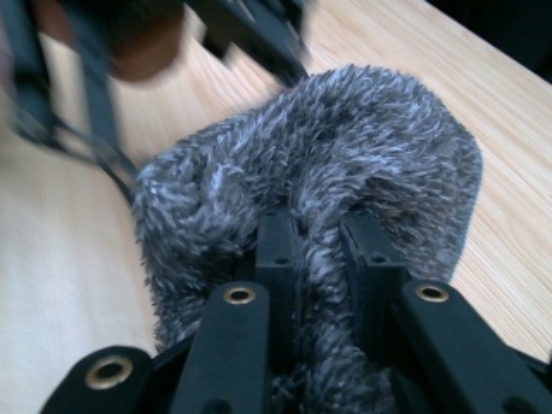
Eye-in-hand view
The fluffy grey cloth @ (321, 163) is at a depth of 3.9in.
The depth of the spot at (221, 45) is 6.4in.
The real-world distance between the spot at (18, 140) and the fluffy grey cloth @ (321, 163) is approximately 10.6in.
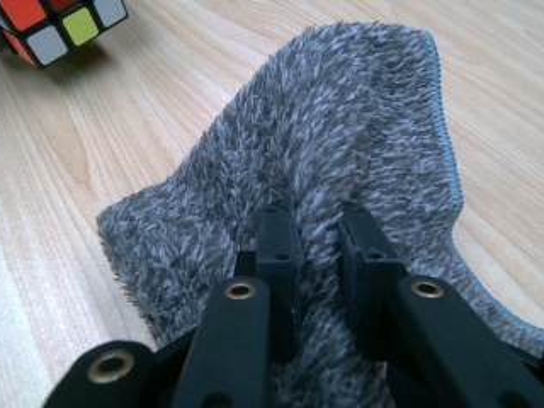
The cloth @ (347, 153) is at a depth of 4.3in.
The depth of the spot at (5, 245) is 6.0in.
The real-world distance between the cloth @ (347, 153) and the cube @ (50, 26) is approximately 6.2in.
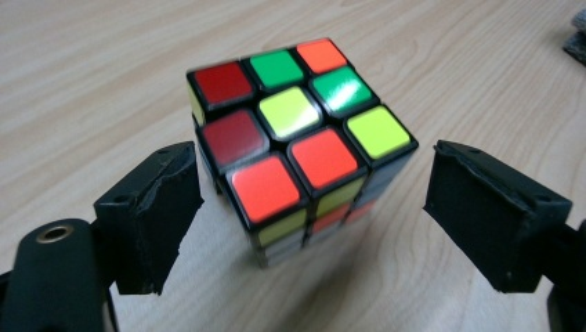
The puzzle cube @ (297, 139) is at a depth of 3.5in.
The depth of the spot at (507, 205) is 2.7in.
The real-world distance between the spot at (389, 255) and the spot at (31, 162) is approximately 6.8in.
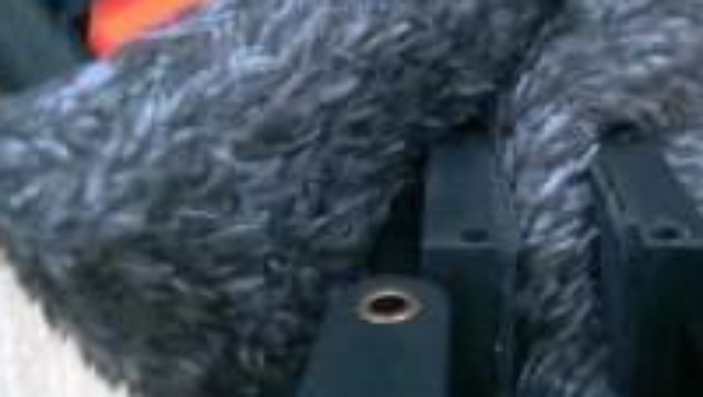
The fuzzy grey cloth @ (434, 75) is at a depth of 3.4in.
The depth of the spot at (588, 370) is 3.2in.
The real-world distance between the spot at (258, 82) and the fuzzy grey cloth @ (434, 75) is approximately 0.8in.
